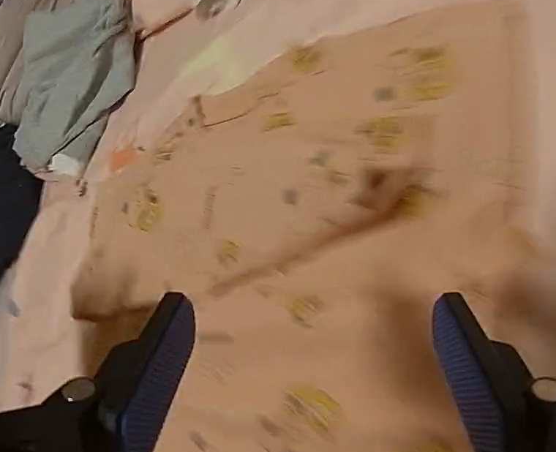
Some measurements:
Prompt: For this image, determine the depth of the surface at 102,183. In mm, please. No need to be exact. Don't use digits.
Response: Four hundred seventy-one millimetres.

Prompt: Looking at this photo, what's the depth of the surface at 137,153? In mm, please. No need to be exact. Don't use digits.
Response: Four hundred thirty-three millimetres.

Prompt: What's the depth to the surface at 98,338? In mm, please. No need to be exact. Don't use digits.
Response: Three hundred eighty-three millimetres.

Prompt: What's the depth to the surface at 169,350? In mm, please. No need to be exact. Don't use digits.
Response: One hundred millimetres.

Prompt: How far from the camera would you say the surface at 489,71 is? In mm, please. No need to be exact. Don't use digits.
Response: One hundred ninety-four millimetres.

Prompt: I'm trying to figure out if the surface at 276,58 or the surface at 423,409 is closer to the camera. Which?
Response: The surface at 423,409.

